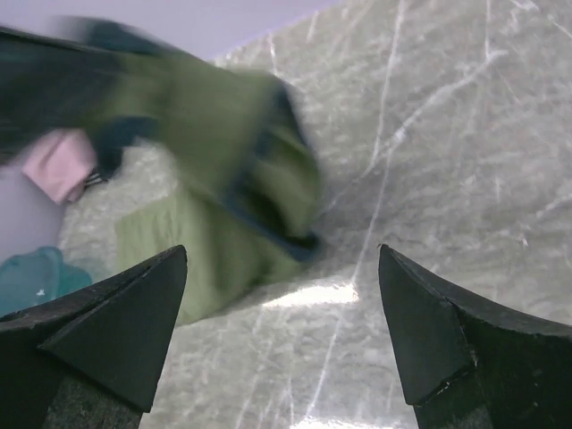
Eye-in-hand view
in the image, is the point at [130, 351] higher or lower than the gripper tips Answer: lower
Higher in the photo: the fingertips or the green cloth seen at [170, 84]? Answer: the green cloth seen at [170, 84]
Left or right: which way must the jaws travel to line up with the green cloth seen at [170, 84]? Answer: left
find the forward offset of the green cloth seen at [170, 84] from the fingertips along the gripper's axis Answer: 12.6 cm
